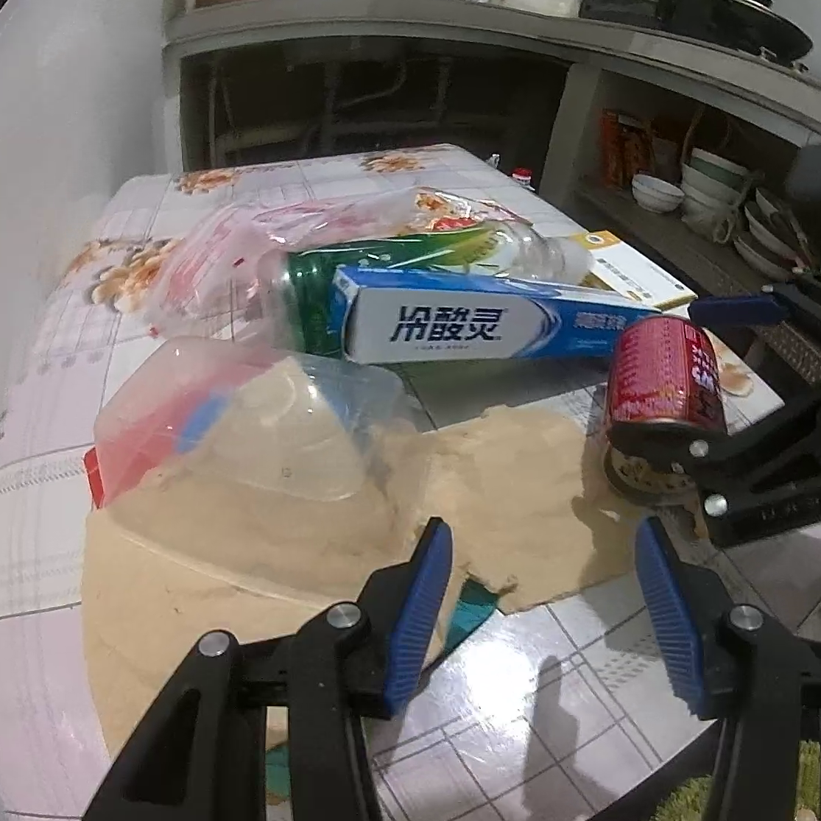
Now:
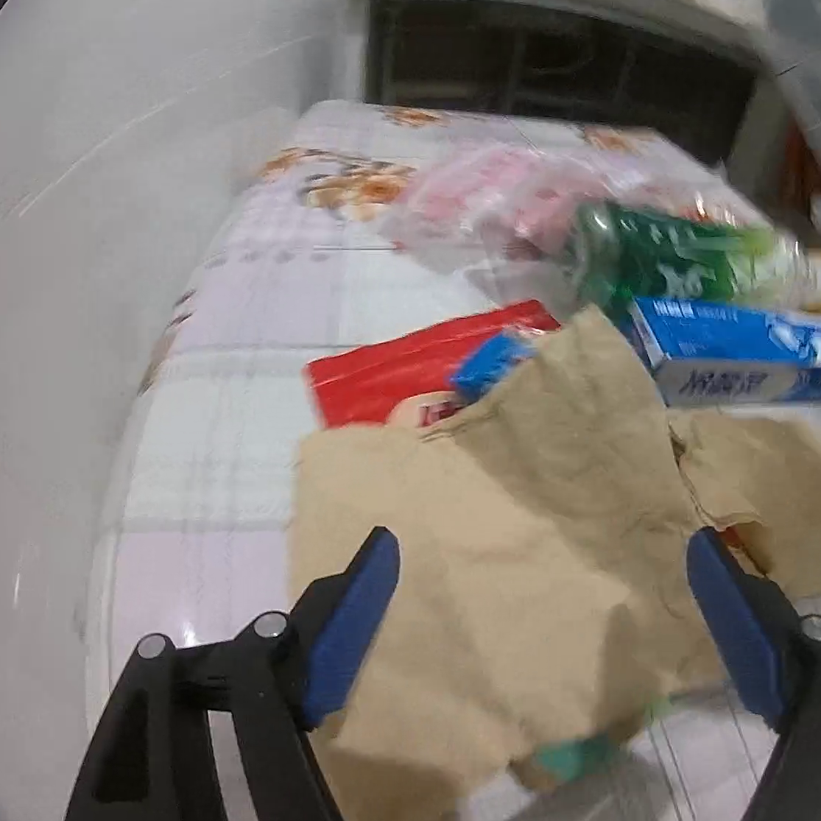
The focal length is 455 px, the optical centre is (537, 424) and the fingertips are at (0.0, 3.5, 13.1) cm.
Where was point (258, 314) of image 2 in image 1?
[45, 423]
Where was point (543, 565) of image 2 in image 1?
[256, 594]
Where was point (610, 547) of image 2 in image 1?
[312, 573]
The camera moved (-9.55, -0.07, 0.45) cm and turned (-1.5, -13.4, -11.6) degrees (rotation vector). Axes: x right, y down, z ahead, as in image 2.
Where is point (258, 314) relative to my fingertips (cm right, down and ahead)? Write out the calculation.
Same point in image 1: (45, 423)
Lens distortion: too large to triangulate
Estimated depth ≈ 20.8 cm
Right of the camera ≈ -15.2 cm
Down from the camera ≈ -6.0 cm
From the fingertips = (right, down, depth) − fingertips = (-15.2, -6.0, 20.8) − (0.0, 3.5, 13.1) = (-15.2, -9.5, 7.7) cm
Between the fingers? no
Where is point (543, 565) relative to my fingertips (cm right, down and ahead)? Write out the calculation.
Same point in image 1: (256, 594)
Lens distortion: too large to triangulate
Estimated depth ≈ 14.8 cm
Right of the camera = (x − centre x) × depth / focal length = (543 − 537) × 14.8 / 455 = 0.2 cm
Down from the camera = (y − centre y) × depth / focal length = (565 − 424) × 14.8 / 455 = 4.6 cm
From the fingertips = (right, down, depth) − fingertips = (0.2, 4.6, 14.8) − (0.0, 3.5, 13.1) = (0.2, 1.1, 1.7) cm
Between the fingers? maybe
